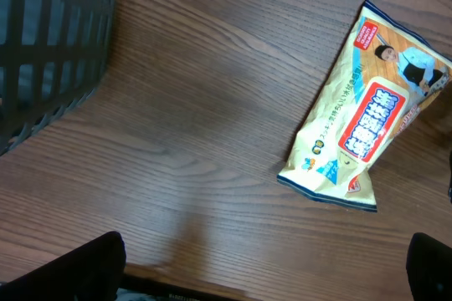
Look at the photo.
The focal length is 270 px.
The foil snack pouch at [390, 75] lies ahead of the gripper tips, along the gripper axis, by 25.7 centimetres.
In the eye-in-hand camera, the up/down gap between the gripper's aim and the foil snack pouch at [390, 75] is 1.2 centimetres up.
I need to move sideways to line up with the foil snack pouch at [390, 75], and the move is 15.1 centimetres right.
